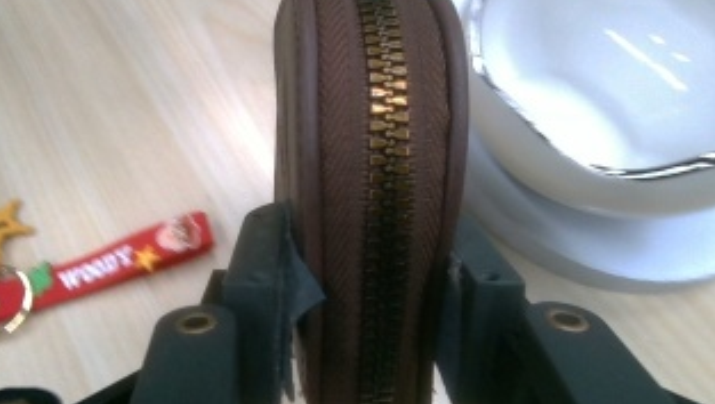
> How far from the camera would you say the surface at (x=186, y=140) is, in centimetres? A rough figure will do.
I'd estimate 24 centimetres.
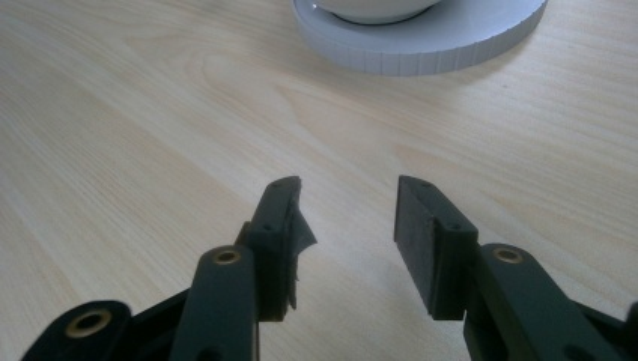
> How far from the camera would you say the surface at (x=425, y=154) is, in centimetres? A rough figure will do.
I'd estimate 16 centimetres.
